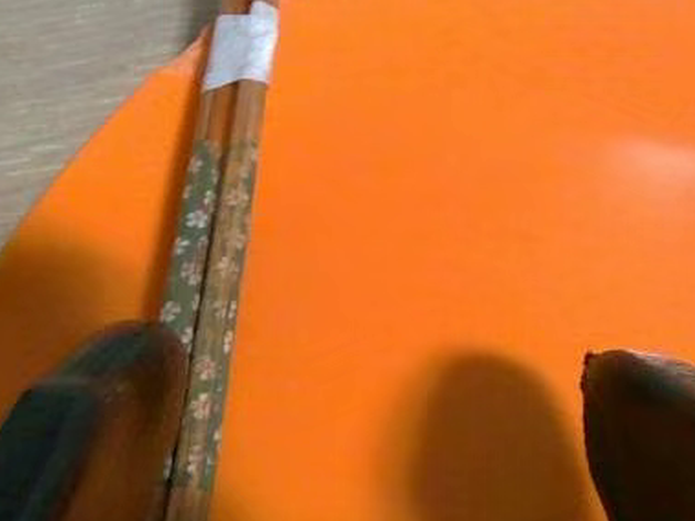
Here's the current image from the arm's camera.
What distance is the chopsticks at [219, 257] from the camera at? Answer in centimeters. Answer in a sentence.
The distance between the camera and the chopsticks at [219, 257] comes out to 13 cm.
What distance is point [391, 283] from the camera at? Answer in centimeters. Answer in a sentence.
The distance between the camera and point [391, 283] comes out to 13 cm.
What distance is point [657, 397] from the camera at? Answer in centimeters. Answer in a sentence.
The distance between the camera and point [657, 397] comes out to 8 cm.
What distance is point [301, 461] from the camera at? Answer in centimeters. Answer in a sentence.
The distance between the camera and point [301, 461] comes out to 11 cm.
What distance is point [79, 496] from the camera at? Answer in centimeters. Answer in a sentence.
The distance between the camera and point [79, 496] comes out to 6 cm.
